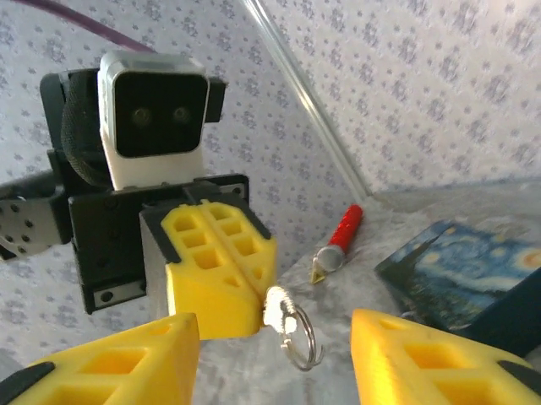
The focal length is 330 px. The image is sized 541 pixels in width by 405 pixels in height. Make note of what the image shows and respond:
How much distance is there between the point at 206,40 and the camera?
0.794m

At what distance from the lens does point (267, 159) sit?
84.8 centimetres

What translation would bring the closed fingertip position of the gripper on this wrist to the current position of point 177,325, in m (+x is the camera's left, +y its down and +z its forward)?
(0.024, -0.005, -0.012)

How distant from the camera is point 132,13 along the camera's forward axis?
2.380ft

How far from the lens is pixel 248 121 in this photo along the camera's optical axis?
831 millimetres

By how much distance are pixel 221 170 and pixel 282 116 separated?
0.741ft

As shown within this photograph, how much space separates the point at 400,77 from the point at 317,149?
0.308 metres

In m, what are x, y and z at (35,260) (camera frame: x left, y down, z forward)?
(0.423, 0.104, 0.585)

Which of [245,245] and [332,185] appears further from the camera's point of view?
[332,185]

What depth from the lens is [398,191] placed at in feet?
2.808

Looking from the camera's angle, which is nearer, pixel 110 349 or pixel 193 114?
pixel 110 349

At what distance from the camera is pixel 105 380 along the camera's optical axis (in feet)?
0.196

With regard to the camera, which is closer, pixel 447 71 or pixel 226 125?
pixel 447 71

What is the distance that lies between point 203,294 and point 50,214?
0.144m

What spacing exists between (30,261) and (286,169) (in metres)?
0.580

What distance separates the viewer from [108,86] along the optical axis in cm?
12.3

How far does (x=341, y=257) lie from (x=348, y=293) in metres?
0.092

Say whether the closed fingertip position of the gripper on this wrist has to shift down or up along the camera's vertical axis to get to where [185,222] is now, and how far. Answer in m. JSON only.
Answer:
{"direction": "up", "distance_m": 0.027}

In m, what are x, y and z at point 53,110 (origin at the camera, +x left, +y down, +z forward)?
(0.123, -0.052, 0.185)

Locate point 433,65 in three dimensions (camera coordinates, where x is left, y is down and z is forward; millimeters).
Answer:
(-288, -245, 585)

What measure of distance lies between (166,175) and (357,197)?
834mm

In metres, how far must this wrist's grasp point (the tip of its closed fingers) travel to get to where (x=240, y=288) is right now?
0.027

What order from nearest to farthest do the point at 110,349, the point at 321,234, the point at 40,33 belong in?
the point at 110,349 → the point at 40,33 → the point at 321,234

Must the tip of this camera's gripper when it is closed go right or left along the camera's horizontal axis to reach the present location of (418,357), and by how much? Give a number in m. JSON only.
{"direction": "right", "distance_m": 0.031}

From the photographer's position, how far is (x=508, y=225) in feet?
1.624

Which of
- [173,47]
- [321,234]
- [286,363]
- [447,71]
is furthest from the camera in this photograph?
[321,234]

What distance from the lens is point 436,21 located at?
1.754 ft
